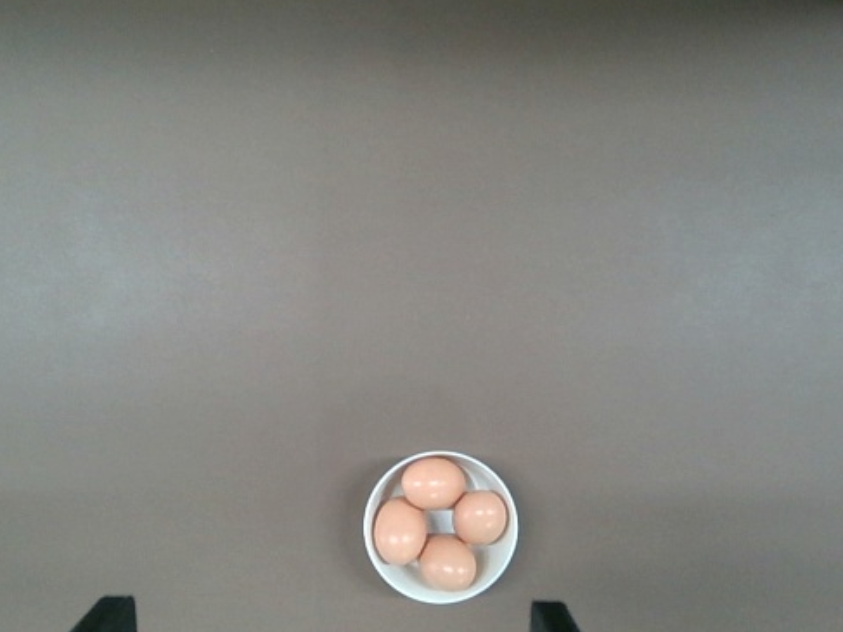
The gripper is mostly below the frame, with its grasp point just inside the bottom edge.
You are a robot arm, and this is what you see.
> Can you confirm the jaws are lined up with the egg at pixel <480, 511> to within 5cm?
No
> How far are the gripper fingertips from the bowl at pixel <492, 558>? Answer in a sentence.
Distance from the claw tips to the bowl at pixel <492, 558> is estimated at 38.9cm.
> distance from camera to the egg at pixel <480, 511>? Answer in a sentence.
The z-distance from the camera to the egg at pixel <480, 511> is 52.1cm.
